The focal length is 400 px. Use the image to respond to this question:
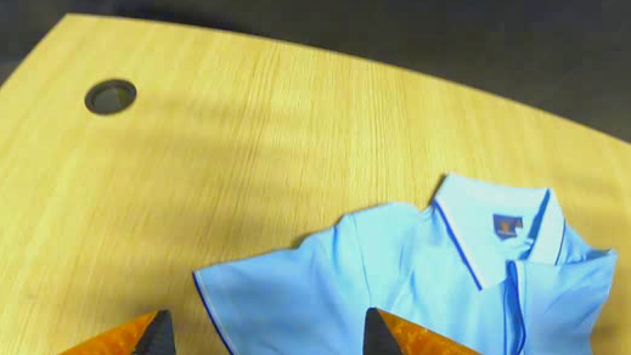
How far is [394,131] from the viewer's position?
43.5 centimetres

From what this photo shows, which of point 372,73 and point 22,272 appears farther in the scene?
point 372,73

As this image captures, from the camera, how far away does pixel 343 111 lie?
437 millimetres

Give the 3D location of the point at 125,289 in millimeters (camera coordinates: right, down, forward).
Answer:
(-146, 102, 268)

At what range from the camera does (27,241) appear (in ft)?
0.858

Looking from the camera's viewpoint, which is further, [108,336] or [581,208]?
[581,208]

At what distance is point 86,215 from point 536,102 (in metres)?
0.588

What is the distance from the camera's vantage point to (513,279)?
33.1 centimetres

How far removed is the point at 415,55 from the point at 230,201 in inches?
12.20

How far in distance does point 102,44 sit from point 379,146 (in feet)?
1.227

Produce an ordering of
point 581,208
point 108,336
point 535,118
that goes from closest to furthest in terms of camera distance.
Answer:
point 108,336
point 581,208
point 535,118

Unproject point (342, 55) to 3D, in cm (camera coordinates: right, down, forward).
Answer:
(3.9, -18.5, 49.7)

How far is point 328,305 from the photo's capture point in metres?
0.295

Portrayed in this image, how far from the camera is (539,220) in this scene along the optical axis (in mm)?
393

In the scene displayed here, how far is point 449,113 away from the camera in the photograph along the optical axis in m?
0.477

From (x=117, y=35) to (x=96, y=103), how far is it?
5.65 inches

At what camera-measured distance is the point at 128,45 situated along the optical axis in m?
0.427

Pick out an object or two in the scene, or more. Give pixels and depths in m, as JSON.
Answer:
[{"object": "outspread sleeve", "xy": [271, 328], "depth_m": 0.273}, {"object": "light-blue short-sleeved polo shirt", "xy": [454, 292], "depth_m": 0.323}, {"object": "pale wooden table", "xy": [77, 231], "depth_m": 0.282}]
